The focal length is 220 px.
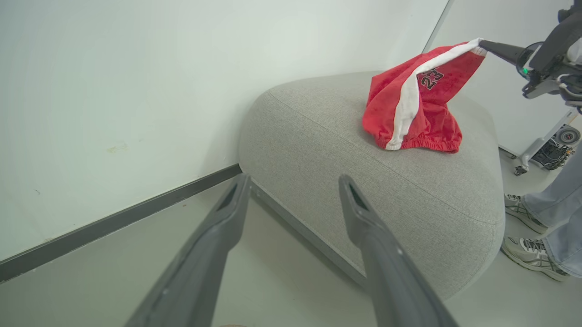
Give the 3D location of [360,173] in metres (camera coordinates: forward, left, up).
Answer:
(0.401, -0.125, 0.003)

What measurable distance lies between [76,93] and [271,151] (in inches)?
13.16

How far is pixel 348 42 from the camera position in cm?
75.2

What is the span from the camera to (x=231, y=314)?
0.440 m

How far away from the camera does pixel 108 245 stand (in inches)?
18.42

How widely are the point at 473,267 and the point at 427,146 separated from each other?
216 millimetres

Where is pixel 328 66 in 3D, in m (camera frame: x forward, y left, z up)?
(0.752, -0.126, 0.370)

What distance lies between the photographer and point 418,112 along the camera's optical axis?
35.6 cm

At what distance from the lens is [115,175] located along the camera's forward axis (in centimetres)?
42.3

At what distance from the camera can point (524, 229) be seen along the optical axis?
936 mm

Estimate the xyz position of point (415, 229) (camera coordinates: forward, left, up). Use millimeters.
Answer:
(370, -208, -93)

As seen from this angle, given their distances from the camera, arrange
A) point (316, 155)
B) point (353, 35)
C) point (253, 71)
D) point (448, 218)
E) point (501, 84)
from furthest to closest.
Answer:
point (501, 84) → point (353, 35) → point (253, 71) → point (316, 155) → point (448, 218)

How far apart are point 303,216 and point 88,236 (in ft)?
1.507

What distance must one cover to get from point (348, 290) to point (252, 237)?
0.276 m

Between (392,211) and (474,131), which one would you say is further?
(474,131)

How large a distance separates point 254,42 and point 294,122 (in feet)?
0.676

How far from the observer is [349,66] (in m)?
0.862

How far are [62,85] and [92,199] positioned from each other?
225mm

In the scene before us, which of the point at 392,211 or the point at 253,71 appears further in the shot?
the point at 253,71

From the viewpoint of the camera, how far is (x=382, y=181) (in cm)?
38.5

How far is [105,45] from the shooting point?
296 millimetres

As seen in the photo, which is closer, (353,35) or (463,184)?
(463,184)

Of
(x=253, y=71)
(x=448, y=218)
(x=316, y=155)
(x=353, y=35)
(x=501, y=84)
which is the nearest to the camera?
(x=448, y=218)
